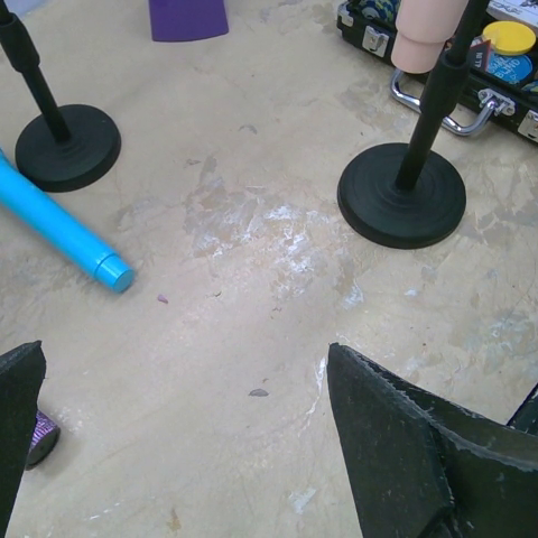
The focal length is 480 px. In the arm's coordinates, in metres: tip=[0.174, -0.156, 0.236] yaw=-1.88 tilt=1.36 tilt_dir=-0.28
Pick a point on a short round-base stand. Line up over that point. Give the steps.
Short round-base stand: pixel (404, 218)
Spot straight below the gripper: (235, 463)
Gap right in the image ≈ 0.150 m
Gap up in the image ≈ 0.192 m
Image right, in the arm's axes = (cos(yaw), sin(yaw)) = (cos(-1.88), sin(-1.88)) = (-0.304, -0.953)
Image up, in the arm's axes = (-sin(yaw), cos(yaw)) = (0.953, -0.304)
Move = gap right · image right + gap up · image up = 0.150 · (-0.304, -0.953) + 0.192 · (0.953, -0.304) = (0.137, -0.201) m
Goal = tip + move = (0.174, -0.156) + (0.137, -0.201) = (0.311, -0.357) m
Length of the move = √(0.137² + (-0.201)²) = 0.243 m
Lined up to begin with (within 0.02 m)? 0.243 ≥ 0.02, so no
